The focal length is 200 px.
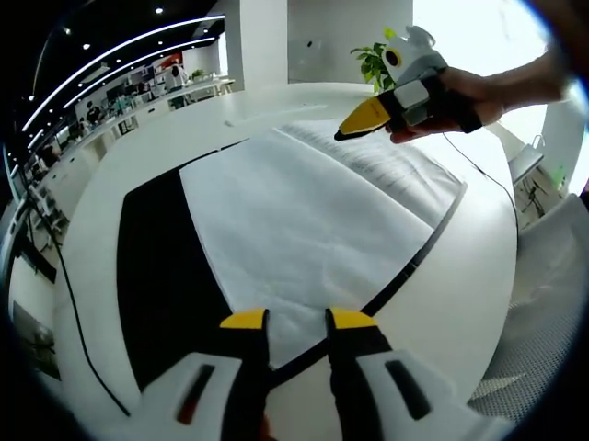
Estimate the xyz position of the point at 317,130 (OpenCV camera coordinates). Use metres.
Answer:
(0.036, -0.157, 0.311)

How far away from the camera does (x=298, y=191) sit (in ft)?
0.665

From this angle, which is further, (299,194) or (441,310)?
(299,194)

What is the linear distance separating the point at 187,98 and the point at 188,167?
4.250 metres

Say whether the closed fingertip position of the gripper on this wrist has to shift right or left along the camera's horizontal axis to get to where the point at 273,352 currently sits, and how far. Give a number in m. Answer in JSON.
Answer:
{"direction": "left", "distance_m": 0.018}

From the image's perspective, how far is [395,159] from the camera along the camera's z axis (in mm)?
252

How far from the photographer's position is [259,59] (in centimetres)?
194.8

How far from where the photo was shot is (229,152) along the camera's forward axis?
0.279 meters

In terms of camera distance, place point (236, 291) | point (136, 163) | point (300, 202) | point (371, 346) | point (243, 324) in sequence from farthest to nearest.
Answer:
1. point (136, 163)
2. point (300, 202)
3. point (236, 291)
4. point (243, 324)
5. point (371, 346)

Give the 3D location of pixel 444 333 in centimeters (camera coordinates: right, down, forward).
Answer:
(11.6, 8.8, 9.9)

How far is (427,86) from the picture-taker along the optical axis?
120 mm

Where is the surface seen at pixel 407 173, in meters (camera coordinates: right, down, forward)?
(0.148, -0.064, 0.225)

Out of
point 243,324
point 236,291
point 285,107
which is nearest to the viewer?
point 243,324

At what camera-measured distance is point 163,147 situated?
0.342 m

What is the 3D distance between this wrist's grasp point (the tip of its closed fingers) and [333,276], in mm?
37

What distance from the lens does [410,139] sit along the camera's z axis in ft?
0.601

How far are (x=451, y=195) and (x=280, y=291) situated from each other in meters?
0.244

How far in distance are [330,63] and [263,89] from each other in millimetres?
2379

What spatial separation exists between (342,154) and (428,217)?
14.0 cm

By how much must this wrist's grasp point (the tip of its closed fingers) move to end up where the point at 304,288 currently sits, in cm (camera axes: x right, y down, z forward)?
(0.2, -1.0, 1.7)

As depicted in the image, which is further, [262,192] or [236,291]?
[262,192]

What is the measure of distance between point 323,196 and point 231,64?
3.094 meters

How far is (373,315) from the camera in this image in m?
0.118

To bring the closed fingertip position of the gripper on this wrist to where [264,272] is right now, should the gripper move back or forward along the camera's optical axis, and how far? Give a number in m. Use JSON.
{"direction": "forward", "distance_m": 0.027}

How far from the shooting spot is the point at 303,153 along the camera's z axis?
254 mm

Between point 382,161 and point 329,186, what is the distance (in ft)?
0.344

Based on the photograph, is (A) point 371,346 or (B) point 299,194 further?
(B) point 299,194
